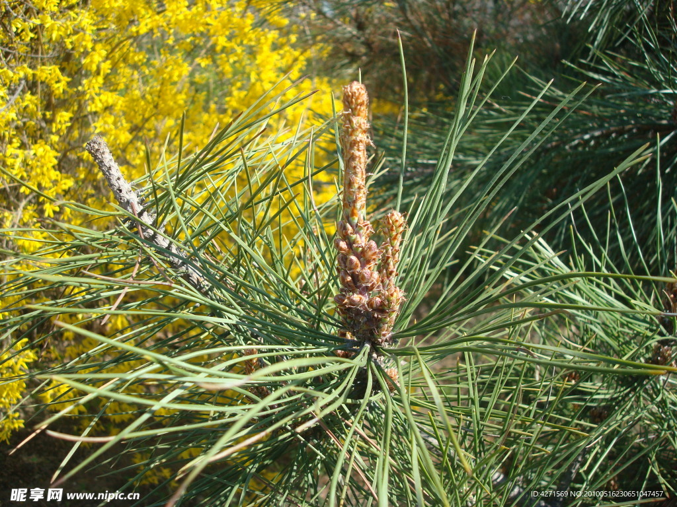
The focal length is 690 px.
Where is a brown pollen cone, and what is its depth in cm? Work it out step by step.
Location: (355, 222)
Edges: (355, 82), (357, 339)
Apparent span = √((357 − 355)² + (339 − 82)²) = 257 px
Actual span ≈ 9.2 cm
Depth = focal length × actual span / apparent span = 690 × 9.2 / 257 = 24.7 cm
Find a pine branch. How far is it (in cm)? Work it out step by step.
Location: (143, 215)
Edges: (89, 142), (203, 293)
Apparent span = √((203 − 89)² + (293 − 142)²) = 189 px
Actual span ≈ 7.3 cm
Depth = focal length × actual span / apparent span = 690 × 7.3 / 189 = 26.7 cm
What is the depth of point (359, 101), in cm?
23.4
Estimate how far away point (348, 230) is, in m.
0.247
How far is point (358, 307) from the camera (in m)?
0.250
